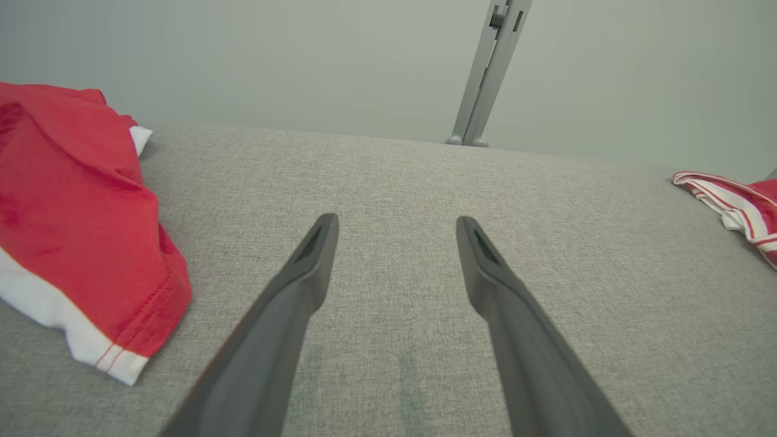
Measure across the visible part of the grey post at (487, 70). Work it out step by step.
Actual size ~ 7.0 cm
Edges: (472, 66), (504, 76)
Size in the image = sqrt((504 - 472)**2 + (76 - 66)**2) = 34 px
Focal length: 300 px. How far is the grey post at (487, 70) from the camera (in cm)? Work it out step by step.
Depth = focal length * actual size / size in the image = 300 * 7.0 / 34 = 61.8 cm
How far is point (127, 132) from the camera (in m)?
0.19
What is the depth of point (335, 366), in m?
0.14
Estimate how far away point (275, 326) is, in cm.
6.5
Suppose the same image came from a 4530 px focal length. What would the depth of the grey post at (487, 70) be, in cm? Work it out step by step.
Depth = focal length * actual size / size in the image = 4530 * 7.0 / 34 = 932.6 cm
